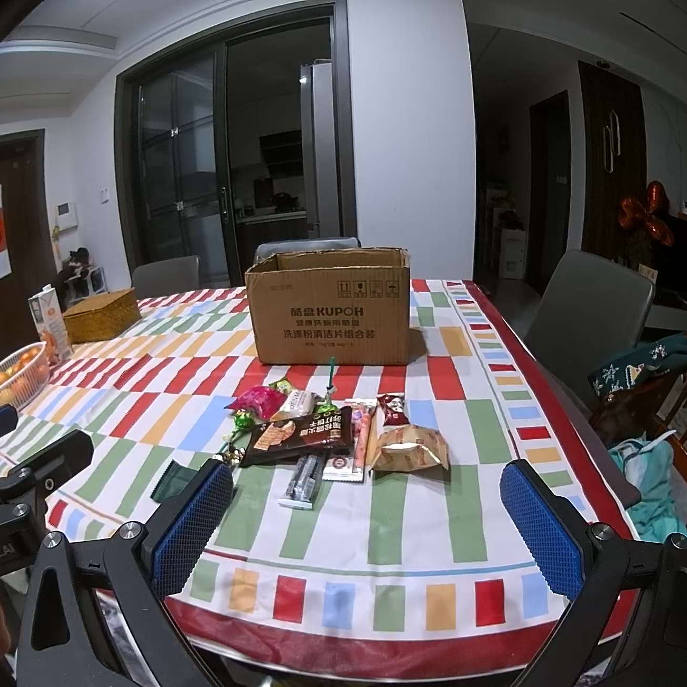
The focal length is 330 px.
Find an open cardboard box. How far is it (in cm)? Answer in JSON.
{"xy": [329, 309], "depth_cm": 44.4}
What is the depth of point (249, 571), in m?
0.21
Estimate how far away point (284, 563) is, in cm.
22.1
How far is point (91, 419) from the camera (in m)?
0.38
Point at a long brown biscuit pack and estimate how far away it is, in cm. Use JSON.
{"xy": [302, 435], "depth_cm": 32.1}
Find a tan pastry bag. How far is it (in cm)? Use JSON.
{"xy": [407, 449], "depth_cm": 29.0}
